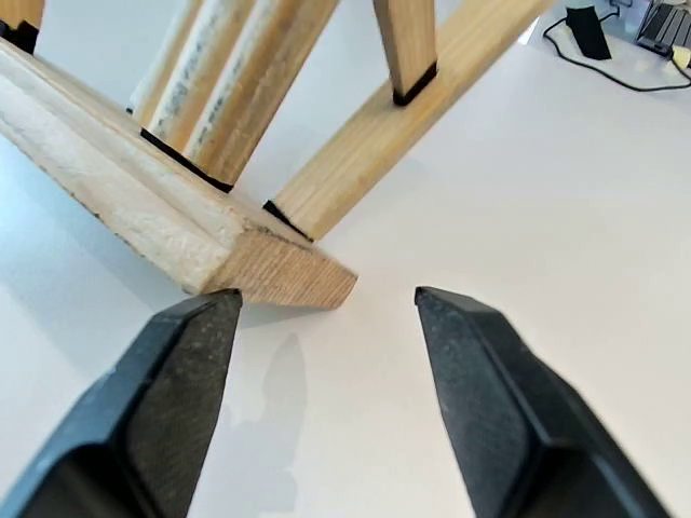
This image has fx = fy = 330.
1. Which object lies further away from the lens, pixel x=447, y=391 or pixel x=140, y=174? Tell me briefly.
Between pixel x=447, y=391 and pixel x=140, y=174, the more distant from the lens is pixel x=140, y=174.
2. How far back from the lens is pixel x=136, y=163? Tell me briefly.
Seen from the camera, pixel x=136, y=163 lies at a depth of 10.6 centimetres.
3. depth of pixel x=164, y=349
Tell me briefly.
Pixel x=164, y=349 appears at a camera distance of 6.4 centimetres.
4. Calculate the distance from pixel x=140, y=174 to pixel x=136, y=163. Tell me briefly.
As the crow flies, pixel x=140, y=174 to pixel x=136, y=163 is 0.5 centimetres.
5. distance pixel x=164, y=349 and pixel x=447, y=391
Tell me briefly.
The distance separating pixel x=164, y=349 and pixel x=447, y=391 is roughly 6.3 centimetres.
